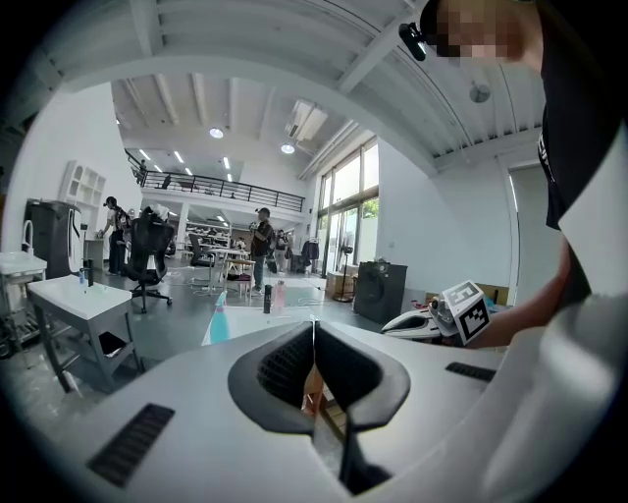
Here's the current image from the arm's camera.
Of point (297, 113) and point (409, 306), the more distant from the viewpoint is point (297, 113).
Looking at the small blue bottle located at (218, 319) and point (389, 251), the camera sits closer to the small blue bottle located at (218, 319).
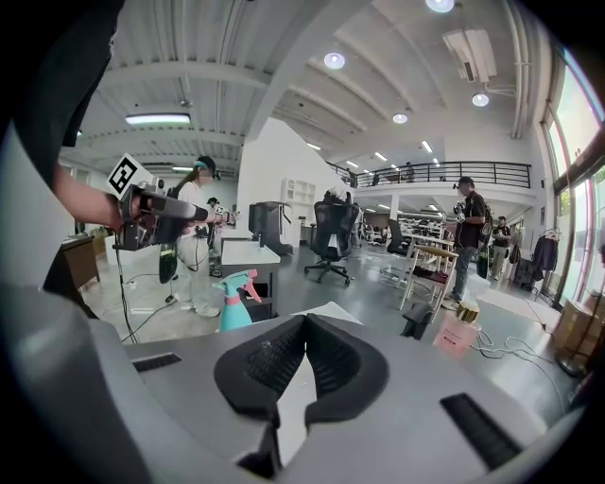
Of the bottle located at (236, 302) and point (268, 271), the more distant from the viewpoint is point (268, 271).
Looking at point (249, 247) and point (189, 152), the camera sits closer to point (249, 247).
